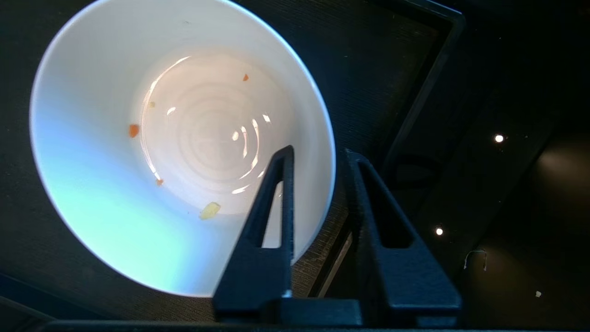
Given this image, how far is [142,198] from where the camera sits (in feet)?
0.509

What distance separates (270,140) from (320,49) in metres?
0.053

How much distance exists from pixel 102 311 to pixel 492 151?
26.6 centimetres

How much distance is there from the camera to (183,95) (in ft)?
0.526

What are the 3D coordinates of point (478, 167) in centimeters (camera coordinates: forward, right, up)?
(15.7, 9.8, 0.1)

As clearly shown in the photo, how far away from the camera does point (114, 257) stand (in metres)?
0.132

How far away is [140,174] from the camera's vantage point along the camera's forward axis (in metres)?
0.158

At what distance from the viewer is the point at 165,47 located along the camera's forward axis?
0.138 metres

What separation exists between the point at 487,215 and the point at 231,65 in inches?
6.26

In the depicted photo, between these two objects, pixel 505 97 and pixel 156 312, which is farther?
pixel 156 312

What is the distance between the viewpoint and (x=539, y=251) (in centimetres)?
16.2

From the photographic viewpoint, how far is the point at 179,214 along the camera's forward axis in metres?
0.164

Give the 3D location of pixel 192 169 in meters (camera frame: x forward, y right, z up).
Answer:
(0.169, -0.058, 0.000)

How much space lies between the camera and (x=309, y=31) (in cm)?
14.9

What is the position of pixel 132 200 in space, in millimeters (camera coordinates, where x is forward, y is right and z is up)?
(152, -83, -16)

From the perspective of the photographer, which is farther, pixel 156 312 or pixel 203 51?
pixel 156 312

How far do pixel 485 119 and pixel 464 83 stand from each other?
0.071 ft

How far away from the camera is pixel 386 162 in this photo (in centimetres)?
15.8

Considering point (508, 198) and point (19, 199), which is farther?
point (19, 199)

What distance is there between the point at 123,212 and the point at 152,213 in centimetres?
1.4

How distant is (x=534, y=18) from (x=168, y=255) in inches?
8.24
